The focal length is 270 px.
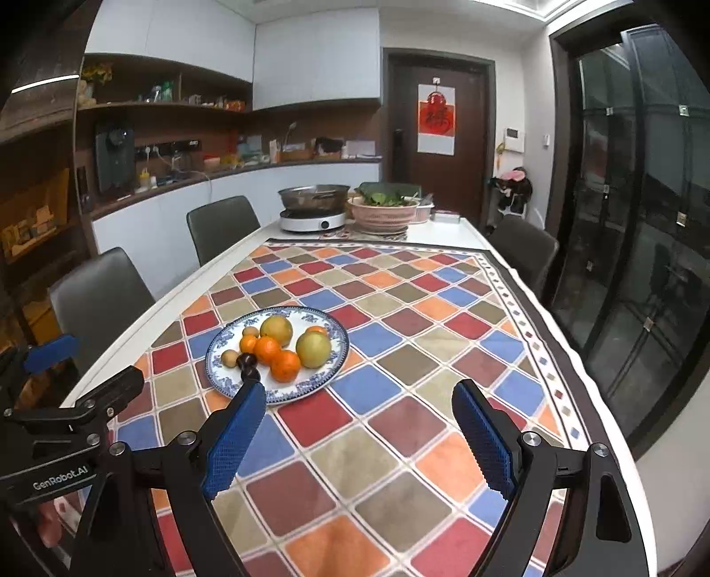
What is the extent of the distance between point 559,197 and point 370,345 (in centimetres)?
188.7

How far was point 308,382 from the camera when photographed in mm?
334

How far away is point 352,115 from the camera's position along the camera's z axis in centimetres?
188.0

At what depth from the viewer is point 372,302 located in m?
0.528

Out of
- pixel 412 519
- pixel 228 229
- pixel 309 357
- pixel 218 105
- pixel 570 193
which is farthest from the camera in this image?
pixel 218 105

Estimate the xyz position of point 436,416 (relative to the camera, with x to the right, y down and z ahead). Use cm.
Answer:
(9.2, 13.2, 29.8)

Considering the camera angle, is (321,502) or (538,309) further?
(538,309)

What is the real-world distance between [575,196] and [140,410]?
2.284 m

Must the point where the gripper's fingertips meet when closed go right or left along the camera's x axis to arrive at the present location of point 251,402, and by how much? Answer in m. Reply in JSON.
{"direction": "left", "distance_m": 0.044}

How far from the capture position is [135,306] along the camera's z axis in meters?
0.718

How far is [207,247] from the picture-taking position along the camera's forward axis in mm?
915

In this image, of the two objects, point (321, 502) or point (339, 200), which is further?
point (339, 200)

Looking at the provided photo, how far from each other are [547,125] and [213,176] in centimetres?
229.7

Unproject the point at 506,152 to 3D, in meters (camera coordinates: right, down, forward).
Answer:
(1.270, -1.323, 1.849)

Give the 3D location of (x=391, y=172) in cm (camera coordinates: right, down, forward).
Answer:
(27.9, -116.5, 219.1)

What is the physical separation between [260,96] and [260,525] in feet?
8.057

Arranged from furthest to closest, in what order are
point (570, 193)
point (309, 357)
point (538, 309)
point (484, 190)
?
point (484, 190) > point (570, 193) > point (538, 309) > point (309, 357)

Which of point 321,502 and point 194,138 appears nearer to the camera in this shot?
point 321,502

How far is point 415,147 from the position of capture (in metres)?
2.127

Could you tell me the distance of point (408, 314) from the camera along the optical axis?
489mm

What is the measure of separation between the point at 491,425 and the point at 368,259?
25.94 inches

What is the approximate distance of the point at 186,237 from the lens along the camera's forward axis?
115.2 cm

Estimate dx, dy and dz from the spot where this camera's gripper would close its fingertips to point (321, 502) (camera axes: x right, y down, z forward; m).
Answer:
(-0.036, 0.149, 0.079)

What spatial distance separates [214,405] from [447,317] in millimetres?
404

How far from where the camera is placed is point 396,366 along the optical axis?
375 millimetres

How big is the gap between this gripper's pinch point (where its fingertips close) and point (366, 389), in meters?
0.221

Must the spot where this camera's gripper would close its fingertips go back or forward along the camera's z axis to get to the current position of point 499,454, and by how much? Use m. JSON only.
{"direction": "back", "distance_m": 0.062}
